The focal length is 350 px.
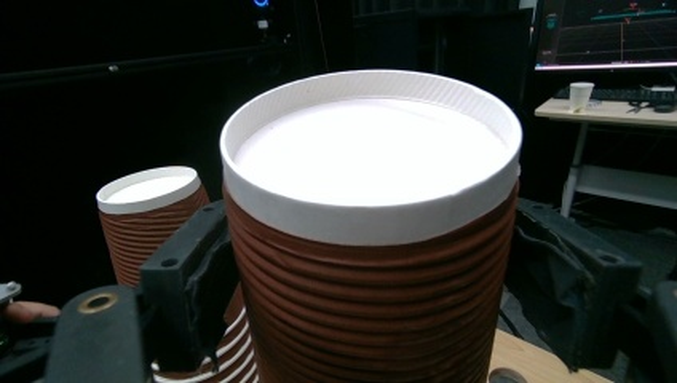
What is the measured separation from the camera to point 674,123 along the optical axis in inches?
43.39

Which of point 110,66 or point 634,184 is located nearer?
point 110,66

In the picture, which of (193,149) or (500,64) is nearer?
(193,149)

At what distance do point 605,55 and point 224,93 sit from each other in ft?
5.505

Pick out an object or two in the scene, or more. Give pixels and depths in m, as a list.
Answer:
- desk (607, 112): 1.241 m

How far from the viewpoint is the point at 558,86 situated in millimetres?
1656

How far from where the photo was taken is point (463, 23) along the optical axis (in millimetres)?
1864

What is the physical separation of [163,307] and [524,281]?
0.080 metres

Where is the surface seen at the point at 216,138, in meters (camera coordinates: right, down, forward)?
(-0.500, -0.219, 1.427)

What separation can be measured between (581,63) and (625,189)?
0.614m

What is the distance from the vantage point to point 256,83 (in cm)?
150.7

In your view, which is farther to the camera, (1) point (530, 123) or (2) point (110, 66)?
(1) point (530, 123)

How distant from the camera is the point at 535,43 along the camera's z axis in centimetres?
162.9

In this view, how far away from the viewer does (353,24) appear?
1633mm

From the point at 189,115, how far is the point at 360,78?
4.520 feet

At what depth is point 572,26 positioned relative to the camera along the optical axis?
1566mm

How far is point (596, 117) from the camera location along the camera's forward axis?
4.019 ft

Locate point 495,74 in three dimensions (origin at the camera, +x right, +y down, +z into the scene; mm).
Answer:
(783, -580, 1712)
